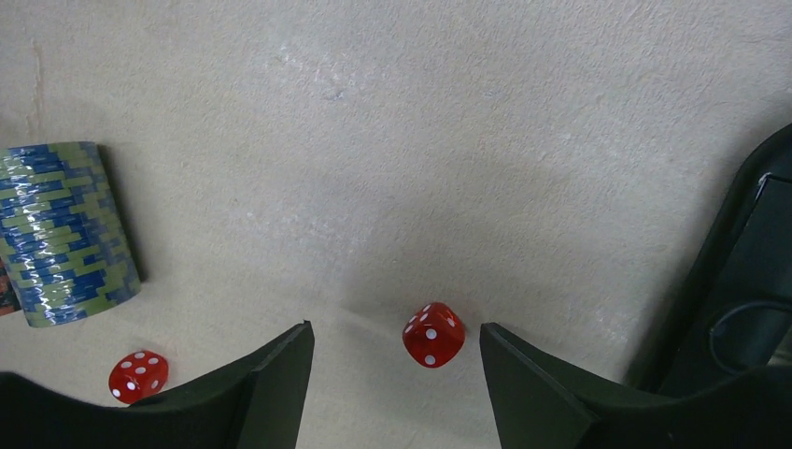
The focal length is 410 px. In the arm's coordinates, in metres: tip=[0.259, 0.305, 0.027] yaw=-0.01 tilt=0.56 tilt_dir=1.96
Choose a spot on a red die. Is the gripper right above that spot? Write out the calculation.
Red die: pixel (434, 333)
Spot straight below the gripper: (405, 314)
Offset right in the image ≈ 0.013 m
Offset up in the image ≈ -0.001 m
Image right, in the arm's axes = (cos(yaw), sin(yaw)) = (cos(-0.01), sin(-0.01)) = (1.000, -0.010)
Image up, in the arm's axes = (-sin(yaw), cos(yaw)) = (0.010, 1.000)
Move = offset right · image right + offset up · image up = 0.013 · (1.000, -0.010) + (-0.001) · (0.010, 1.000) = (0.013, -0.001) m
New position = tip + move = (0.259, 0.305) + (0.013, -0.001) = (0.272, 0.304) m
Length of the move = √(0.013² + (-0.001)²) = 0.013 m
Lined up (within 0.02 m)? 0.013 < 0.02, so yes
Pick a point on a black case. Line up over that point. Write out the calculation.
Black case: pixel (748, 282)
Spot straight below the gripper: (405, 314)
Offset right in the image ≈ 0.106 m
Offset up in the image ≈ 0.027 m
Image right, in the arm's axes = (cos(yaw), sin(yaw)) = (cos(-0.01), sin(-0.01)) = (1.000, -0.010)
Image up, in the arm's axes = (-sin(yaw), cos(yaw)) = (0.010, 1.000)
Move = offset right · image right + offset up · image up = 0.106 · (1.000, -0.010) + 0.027 · (0.010, 1.000) = (0.106, 0.026) m
New position = tip + move = (0.259, 0.305) + (0.106, 0.026) = (0.365, 0.331) m
Length of the move = √(0.106² + 0.026²) = 0.109 m
Lined up to begin with (within 0.02 m)? 0.109 ≥ 0.02, so no
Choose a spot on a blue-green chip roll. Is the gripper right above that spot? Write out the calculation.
Blue-green chip roll: pixel (65, 229)
Spot straight below the gripper: (405, 314)
Offset right in the image ≈ -0.123 m
Offset up in the image ≈ 0.034 m
Image right, in the arm's axes = (cos(yaw), sin(yaw)) = (cos(-0.01), sin(-0.01)) = (1.000, -0.010)
Image up, in the arm's axes = (-sin(yaw), cos(yaw)) = (0.010, 1.000)
Move = offset right · image right + offset up · image up = -0.123 · (1.000, -0.010) + 0.034 · (0.010, 1.000) = (-0.123, 0.035) m
New position = tip + move = (0.259, 0.305) + (-0.123, 0.035) = (0.136, 0.340) m
Length of the move = √((-0.123)² + 0.035²) = 0.128 m
Lined up (within 0.02 m)? 0.128 ≥ 0.02, so no
